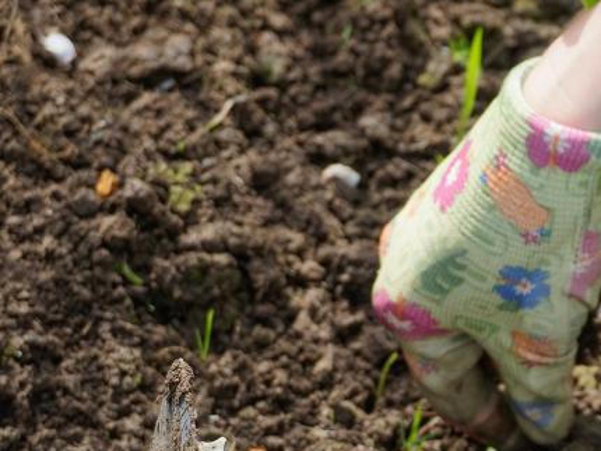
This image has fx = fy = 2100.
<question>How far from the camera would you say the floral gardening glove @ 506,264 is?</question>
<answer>About 72.4 centimeters.</answer>
